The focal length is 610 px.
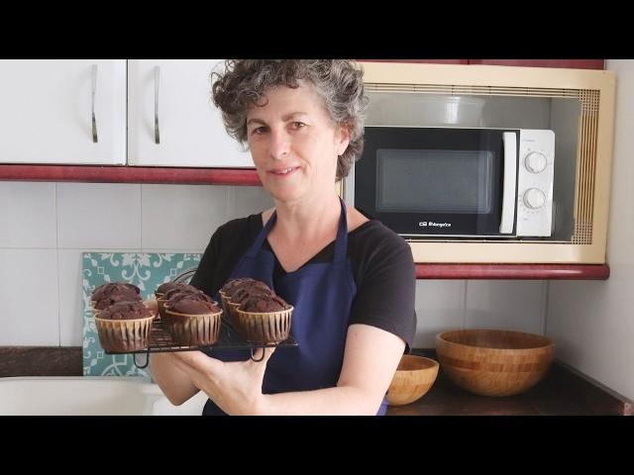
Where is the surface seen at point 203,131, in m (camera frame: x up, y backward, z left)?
(0.23, -1.30, 0.24)

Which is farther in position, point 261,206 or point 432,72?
point 261,206

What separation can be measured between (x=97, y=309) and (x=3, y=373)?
35.3 inches

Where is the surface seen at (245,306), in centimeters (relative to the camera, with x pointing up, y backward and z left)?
(-10, -84, 10)

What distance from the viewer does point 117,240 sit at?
159 centimetres

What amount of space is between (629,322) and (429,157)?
56cm

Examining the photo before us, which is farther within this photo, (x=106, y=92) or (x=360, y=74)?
(x=106, y=92)

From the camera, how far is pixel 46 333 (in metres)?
1.60

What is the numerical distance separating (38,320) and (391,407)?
0.95 meters

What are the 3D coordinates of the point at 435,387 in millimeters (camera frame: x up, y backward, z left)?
(-371, -1503, -293)

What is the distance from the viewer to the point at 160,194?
158 cm

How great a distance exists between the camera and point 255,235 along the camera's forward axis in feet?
3.55

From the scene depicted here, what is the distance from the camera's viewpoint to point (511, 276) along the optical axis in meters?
1.37

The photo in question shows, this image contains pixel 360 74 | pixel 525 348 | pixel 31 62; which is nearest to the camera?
pixel 360 74

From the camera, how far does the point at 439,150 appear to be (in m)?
1.34

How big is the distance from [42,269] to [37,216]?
0.14 meters

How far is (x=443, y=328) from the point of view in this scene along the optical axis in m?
1.64

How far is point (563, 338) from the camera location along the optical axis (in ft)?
5.21

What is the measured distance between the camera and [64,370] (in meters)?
1.58

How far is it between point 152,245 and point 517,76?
38.9 inches

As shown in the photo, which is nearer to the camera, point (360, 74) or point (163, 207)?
point (360, 74)

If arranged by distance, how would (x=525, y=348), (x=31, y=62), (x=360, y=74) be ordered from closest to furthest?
1. (x=360, y=74)
2. (x=31, y=62)
3. (x=525, y=348)

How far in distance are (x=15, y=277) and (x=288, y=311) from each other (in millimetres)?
1061
